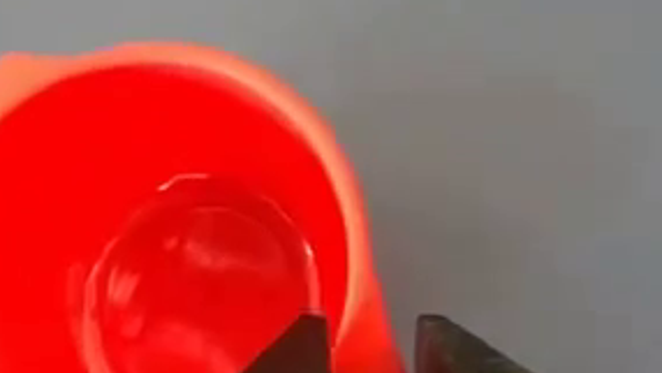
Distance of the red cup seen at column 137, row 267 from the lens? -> 14.8 cm
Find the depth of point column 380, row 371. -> 10.3 cm
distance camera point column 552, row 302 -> 15.4 cm
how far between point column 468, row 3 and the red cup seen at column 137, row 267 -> 9.5 cm
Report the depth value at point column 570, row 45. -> 17.0 cm
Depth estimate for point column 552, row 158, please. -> 16.3 cm
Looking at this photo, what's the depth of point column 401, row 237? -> 16.2 cm
